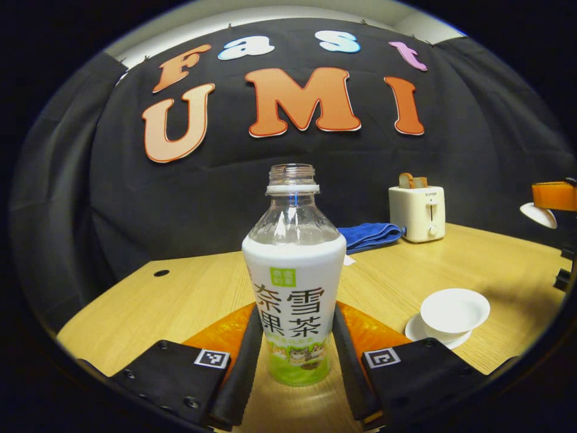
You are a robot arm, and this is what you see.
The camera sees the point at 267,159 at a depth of 52.7 cm.
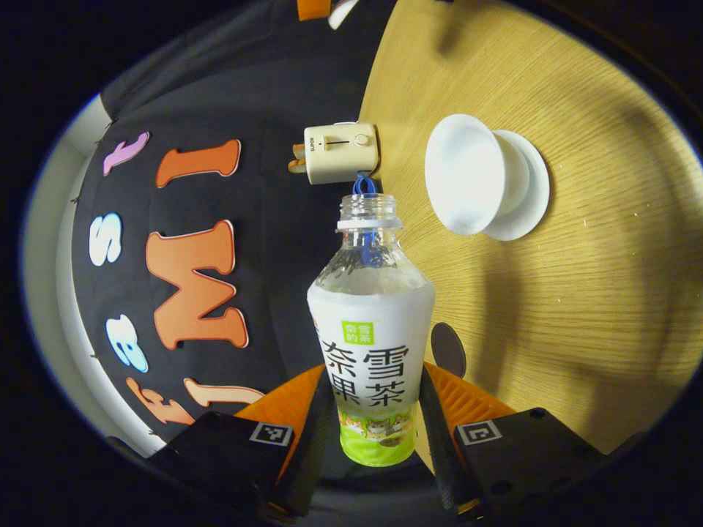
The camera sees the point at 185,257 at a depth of 50.8 cm.
